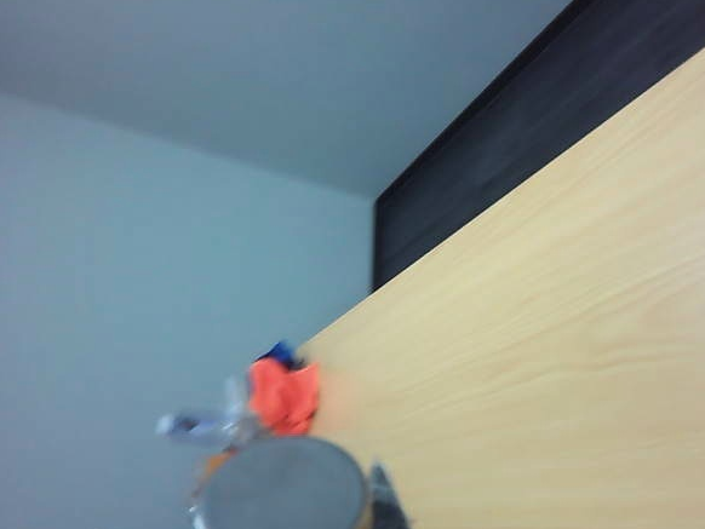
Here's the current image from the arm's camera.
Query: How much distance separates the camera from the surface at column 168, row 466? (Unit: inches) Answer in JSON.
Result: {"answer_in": 73.7}
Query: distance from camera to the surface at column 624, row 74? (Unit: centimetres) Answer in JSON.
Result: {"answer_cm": 146.5}
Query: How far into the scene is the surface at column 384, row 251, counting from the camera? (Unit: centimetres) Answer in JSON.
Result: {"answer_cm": 264.2}
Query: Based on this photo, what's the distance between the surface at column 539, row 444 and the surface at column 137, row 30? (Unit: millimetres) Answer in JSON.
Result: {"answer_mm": 1772}
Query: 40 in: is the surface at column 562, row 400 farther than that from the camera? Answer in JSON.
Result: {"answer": false}
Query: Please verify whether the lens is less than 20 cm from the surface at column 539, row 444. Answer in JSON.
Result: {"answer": false}
